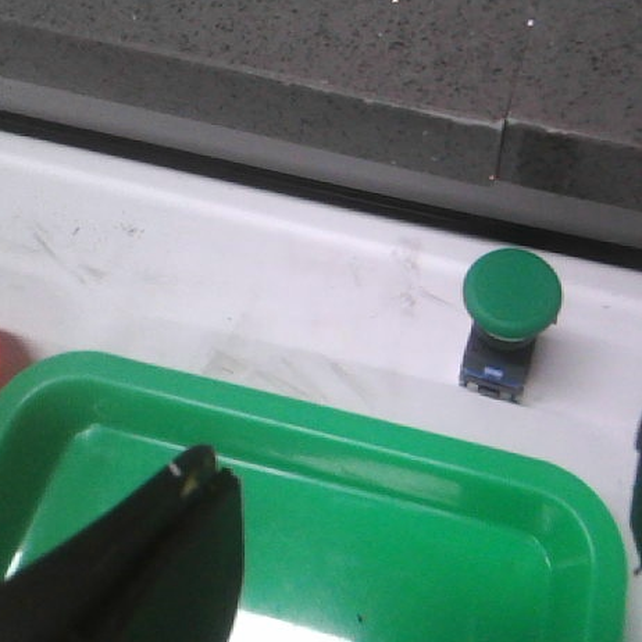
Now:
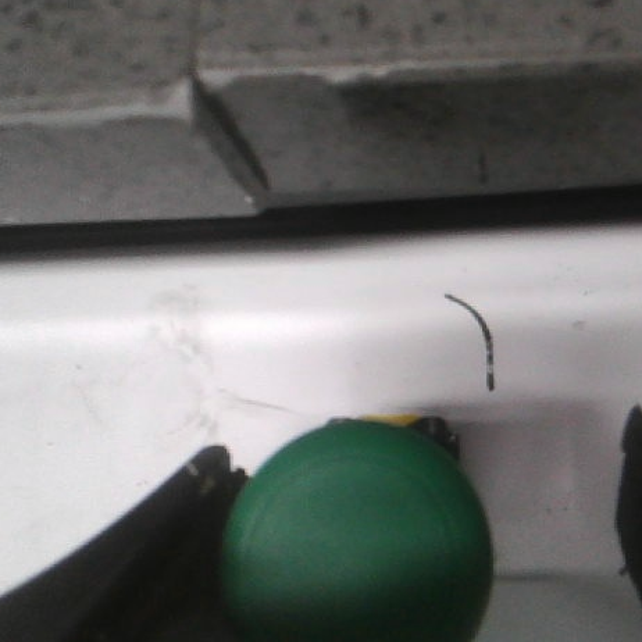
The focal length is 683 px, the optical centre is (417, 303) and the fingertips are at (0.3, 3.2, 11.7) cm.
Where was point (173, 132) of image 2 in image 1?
[491, 135]
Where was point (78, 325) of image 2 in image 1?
[359, 240]
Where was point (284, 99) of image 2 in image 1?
[528, 135]
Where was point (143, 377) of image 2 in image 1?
[384, 271]
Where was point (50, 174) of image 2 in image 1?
[434, 143]
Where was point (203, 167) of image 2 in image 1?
[489, 153]
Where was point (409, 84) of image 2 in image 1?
[571, 139]
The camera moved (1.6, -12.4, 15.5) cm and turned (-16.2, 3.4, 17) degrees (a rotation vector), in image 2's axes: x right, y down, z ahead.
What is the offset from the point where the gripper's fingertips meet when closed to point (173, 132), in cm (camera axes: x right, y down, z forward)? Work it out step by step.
Match in image 1: (491, 135)
Lens distortion: small
Corrected for the turn = (491, 135) rotated by (16.2, -3.4, -17) degrees = (368, -99)
Disparity in y = -99 - 132 = -231 px
Pixels from centre = -99 - 303 = -402 px
Depth = (focal length * move down - pixels from centre * move ahead) / disparity = (683 * (-12.4) - (-402) * 15.5) / (-231) = (-8469.2 - (-6231)) / (-231) = -2238.2 / (-231) = 9.7 cm
Right of the camera = (x - centre x) * depth / focal length = (173 - 417) * 9.7 / 683 = -3.5 cm
Down from the camera = (y - centre y) * depth / focal length = (132 - 303) * 9.7 / 683 = -2.4 cm
From the fingertips = (right, down, depth) - fingertips = (-3.5, -2.4, 9.7) - (0.3, 3.2, 11.7) = (-3.8, -5.6, -2.0) cm
Would the fingertips close on that exact spot? no
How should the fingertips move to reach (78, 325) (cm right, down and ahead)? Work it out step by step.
Match in image 1: (359, 240)
Lens distortion: small
Corrected for the turn = (359, 240) rotated by (16.2, -3.4, -17) degrees = (266, 64)
Disparity in y = 64 - 325 = -261 px
Pixels from centre = 64 - 303 = -239 px
Depth = (focal length * move down - pixels from centre * move ahead) / disparity = (683 * (-12.4) - (-239) * 15.5) / (-261) = (-8469.2 - (-3704.5)) / (-261) = -4764.7 / (-261) = 18.3 cm
Right of the camera = (x - centre x) * depth / focal length = (78 - 417) * 18.3 / 683 = -9.1 cm
Down from the camera = (y - centre y) * depth / focal length = (325 - 303) * 18.3 / 683 = 0.6 cm
From the fingertips = (right, down, depth) - fingertips = (-9.1, 0.6, 18.3) - (0.3, 3.2, 11.7) = (-9.4, -2.6, 6.6) cm
Would the fingertips close on that exact spot? no
